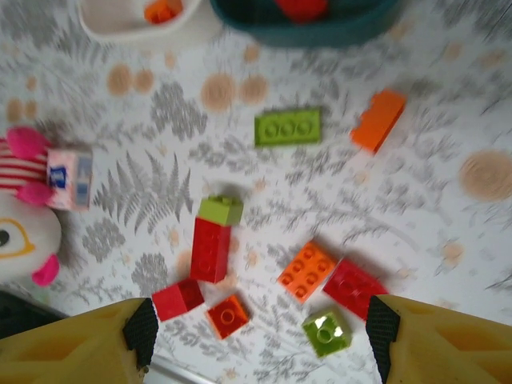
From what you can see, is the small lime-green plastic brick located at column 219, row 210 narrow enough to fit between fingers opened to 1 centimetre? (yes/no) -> no
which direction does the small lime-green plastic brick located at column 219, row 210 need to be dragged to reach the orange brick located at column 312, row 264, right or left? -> right
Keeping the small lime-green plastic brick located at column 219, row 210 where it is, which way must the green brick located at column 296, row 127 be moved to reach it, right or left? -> left
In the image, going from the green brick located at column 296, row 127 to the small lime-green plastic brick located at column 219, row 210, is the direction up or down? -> down
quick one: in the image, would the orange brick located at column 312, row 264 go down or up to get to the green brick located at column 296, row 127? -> up
